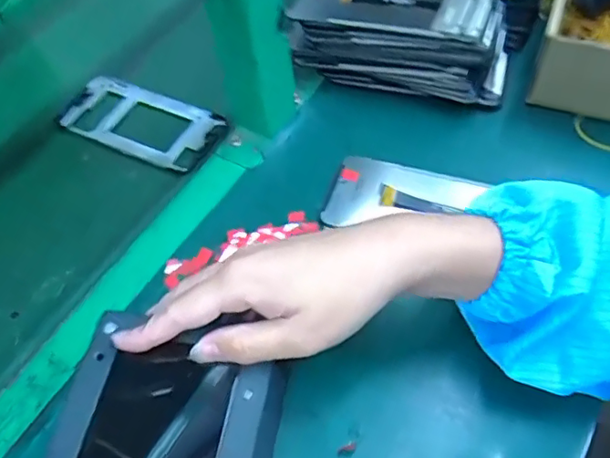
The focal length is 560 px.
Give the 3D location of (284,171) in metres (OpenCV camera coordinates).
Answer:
(-0.018, -0.049, 0.482)

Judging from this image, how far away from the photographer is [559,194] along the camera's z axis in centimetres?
33.2

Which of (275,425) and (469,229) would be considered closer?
(469,229)

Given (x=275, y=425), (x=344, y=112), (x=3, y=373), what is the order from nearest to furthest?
1. (x=275, y=425)
2. (x=3, y=373)
3. (x=344, y=112)

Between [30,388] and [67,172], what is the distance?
21.8 centimetres

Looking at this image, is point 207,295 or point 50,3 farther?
point 50,3

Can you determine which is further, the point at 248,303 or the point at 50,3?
the point at 50,3

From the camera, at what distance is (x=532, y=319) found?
0.978ft

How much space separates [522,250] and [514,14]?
28.7cm

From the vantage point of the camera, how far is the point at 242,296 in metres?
0.30

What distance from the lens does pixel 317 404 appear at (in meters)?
0.36

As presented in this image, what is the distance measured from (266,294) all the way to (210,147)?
0.25 metres

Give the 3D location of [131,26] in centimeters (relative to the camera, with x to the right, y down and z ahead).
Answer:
(-26.9, -31.4, 86.3)

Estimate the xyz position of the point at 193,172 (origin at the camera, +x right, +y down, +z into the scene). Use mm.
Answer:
(-99, -50, 497)

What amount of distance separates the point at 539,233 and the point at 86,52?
2.661 feet

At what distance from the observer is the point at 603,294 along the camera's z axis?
30.4 cm

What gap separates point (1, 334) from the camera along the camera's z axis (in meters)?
0.42

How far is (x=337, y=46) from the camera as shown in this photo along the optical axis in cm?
49.1

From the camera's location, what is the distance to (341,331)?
11.61 inches

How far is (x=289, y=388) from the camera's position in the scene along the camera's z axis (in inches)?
14.25

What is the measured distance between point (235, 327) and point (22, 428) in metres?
0.18

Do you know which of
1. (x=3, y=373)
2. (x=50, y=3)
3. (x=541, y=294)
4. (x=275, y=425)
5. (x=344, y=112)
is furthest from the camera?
(x=50, y=3)

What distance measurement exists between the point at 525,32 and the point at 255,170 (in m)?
0.28
